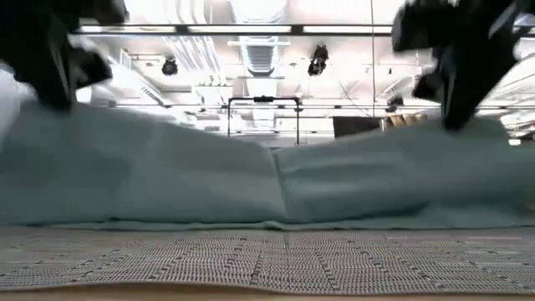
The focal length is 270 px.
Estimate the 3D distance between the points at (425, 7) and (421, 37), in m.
0.035
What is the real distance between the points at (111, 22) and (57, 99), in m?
0.102
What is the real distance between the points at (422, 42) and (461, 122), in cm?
10.1
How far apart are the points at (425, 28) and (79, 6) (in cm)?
34.2
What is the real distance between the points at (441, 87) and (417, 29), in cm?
6.8
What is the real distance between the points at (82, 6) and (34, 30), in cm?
5.3
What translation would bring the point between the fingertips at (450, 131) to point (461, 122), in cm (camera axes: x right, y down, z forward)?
0.6, -0.9, -0.6
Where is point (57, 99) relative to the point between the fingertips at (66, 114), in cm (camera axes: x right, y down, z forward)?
-0.4, -1.2, -0.6
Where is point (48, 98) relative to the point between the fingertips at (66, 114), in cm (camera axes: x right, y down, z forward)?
-1.0, -1.3, -0.8
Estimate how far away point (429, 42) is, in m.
0.302
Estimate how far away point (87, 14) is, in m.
0.271
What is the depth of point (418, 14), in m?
0.273
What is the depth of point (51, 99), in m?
0.237
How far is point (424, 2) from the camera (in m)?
0.268
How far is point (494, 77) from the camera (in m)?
0.258
